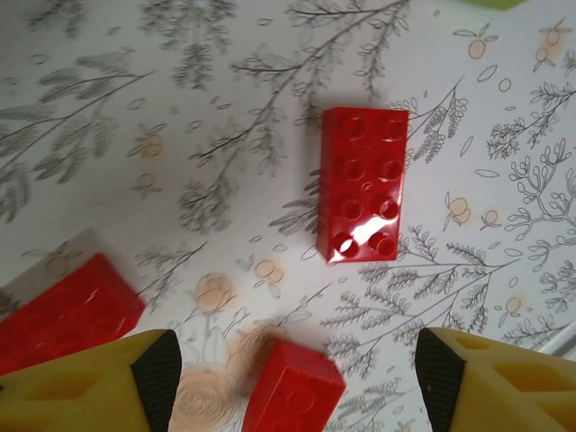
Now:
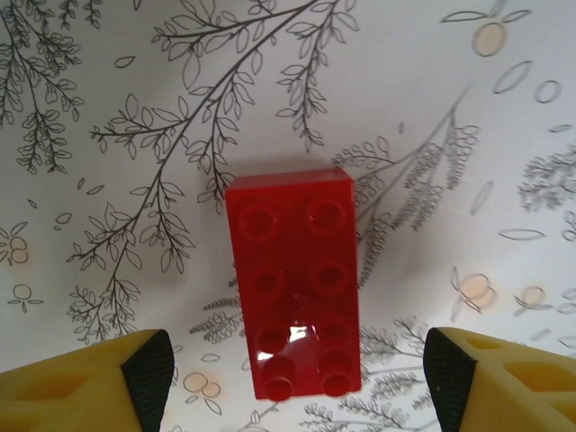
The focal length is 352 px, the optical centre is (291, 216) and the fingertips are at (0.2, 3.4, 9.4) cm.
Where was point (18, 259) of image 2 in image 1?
[151, 153]
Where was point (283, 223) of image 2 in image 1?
[370, 131]
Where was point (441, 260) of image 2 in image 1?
[440, 186]
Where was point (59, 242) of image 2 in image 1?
[187, 143]
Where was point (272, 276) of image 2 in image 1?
[359, 164]
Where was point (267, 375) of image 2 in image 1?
[345, 239]
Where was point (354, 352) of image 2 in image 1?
[397, 228]
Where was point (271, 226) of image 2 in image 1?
[362, 132]
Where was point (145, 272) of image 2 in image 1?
[246, 173]
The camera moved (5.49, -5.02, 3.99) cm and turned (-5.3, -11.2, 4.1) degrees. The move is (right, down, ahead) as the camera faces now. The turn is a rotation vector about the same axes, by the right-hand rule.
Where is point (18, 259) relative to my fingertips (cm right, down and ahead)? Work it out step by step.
Match in image 1: (151, 153)
Lens distortion: small
Without the rotation = (151, 153) rotated by (5.3, 11.2, -4.1) degrees = (219, 131)
Disparity in x = 219 - 18 = 201 px
Pixels from centre = 219 - 291 = -72 px
Depth = (focal length * move right - pixels from centre * move ahead) / disparity = (352 * 5.49 - (-72) * 3.99) / 201 = (1932.48 - (-287.28)) / 201 = 2219.76 / 201 = 11.0 cm
Right of the camera = (x - centre x) * depth / focal length = (18 - 291) * 11.0 / 352 = -8.5 cm
Down from the camera = (y - centre y) * depth / focal length = (259 - 216) * 11.0 / 352 = 1.3 cm
Offset = (right, down, depth) - fingertips = (-8.5, 1.3, 11.0) - (0.2, 3.4, 9.4) = (-8.7, -2.1, 1.6) cm
Would the fingertips close on that exact spot? no
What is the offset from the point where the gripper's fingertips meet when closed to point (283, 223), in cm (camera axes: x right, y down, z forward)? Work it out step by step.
Match in image 1: (370, 131)
Lens distortion: small
Without the rotation = (370, 131) rotated by (5.3, 11.2, -4.1) degrees = (442, 80)
Disparity in x = 442 - 283 = 159 px
Pixels from centre = 442 - 291 = 151 px
Depth = (focal length * move right - pixels from centre * move ahead) / disparity = (352 * 5.49 - 151 * 3.99) / 159 = (1932.48 - 602.49) / 159 = 1329.99 / 159 = 8.4 cm
Right of the camera = (x - centre x) * depth / focal length = (283 - 291) * 8.4 / 352 = -0.2 cm
Down from the camera = (y - centre y) * depth / focal length = (223 - 216) * 8.4 / 352 = 0.2 cm
Offset = (right, down, depth) - fingertips = (-0.2, 0.2, 8.4) - (0.2, 3.4, 9.4) = (-0.4, -3.2, -1.0) cm
Would the fingertips close on that exact spot? no
